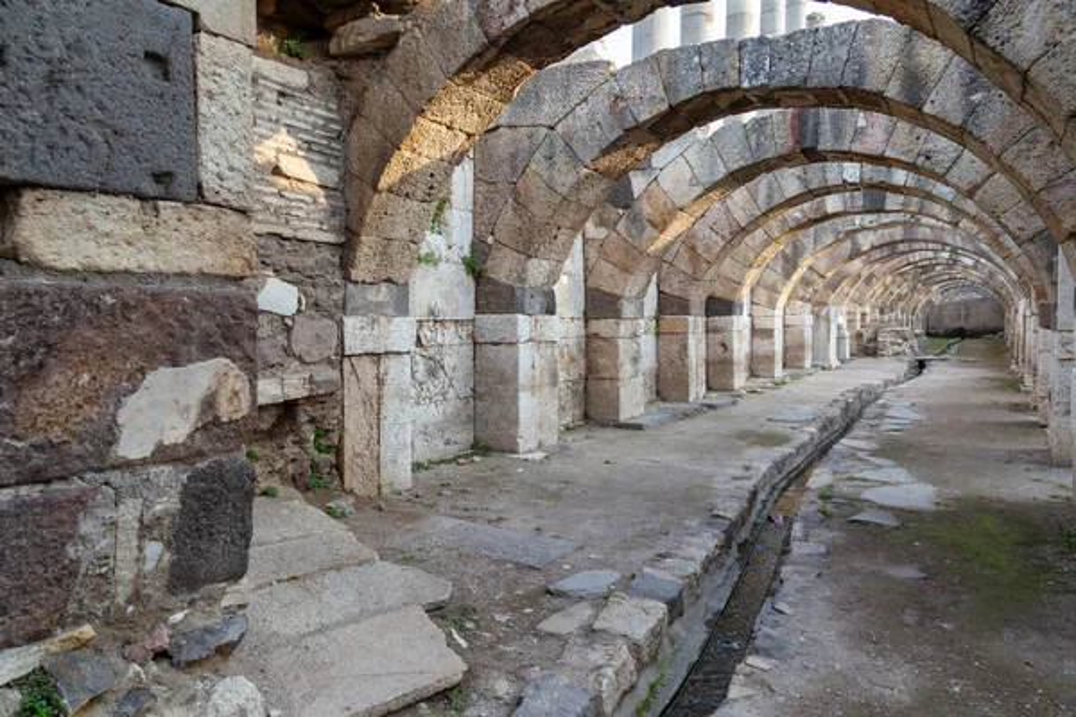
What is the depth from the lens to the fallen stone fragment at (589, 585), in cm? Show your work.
Opposite edges: (548, 586), (619, 580)
Real size across the line of sight ≈ 30.2 cm
Size in pixels = sqrt((619 - 548)^2 + (586 - 580)^2) = 71 px
Focal length ≈ 750 px
Depth = focal length * real size / size in pixels = 750 * 30.2 / 71 = 319.0 cm
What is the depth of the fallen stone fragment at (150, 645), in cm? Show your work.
Opposite edges: (126, 659), (170, 631)
Real size across the line of sight ≈ 11.7 cm
Size in pixels = sqrt((170 - 126)^2 + (659 - 631)^2) = 52 px
Depth = focal length * real size / size in pixels = 750 * 11.7 / 52 = 168.8 cm
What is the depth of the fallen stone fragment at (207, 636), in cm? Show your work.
Opposite edges: (167, 652), (248, 624)
Real size across the line of sight ≈ 20.5 cm
Size in pixels = sqrt((248 - 167)^2 + (652 - 624)^2) = 86 px
Depth = focal length * real size / size in pixels = 750 * 20.5 / 86 = 178.8 cm
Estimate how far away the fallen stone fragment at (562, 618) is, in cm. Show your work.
Opposite edges: (538, 631), (592, 605)
Real size across the line of sight ≈ 22.4 cm
Size in pixels = sqrt((592 - 538)^2 + (631 - 605)^2) = 60 px
Depth = focal length * real size / size in pixels = 750 * 22.4 / 60 = 280.0 cm
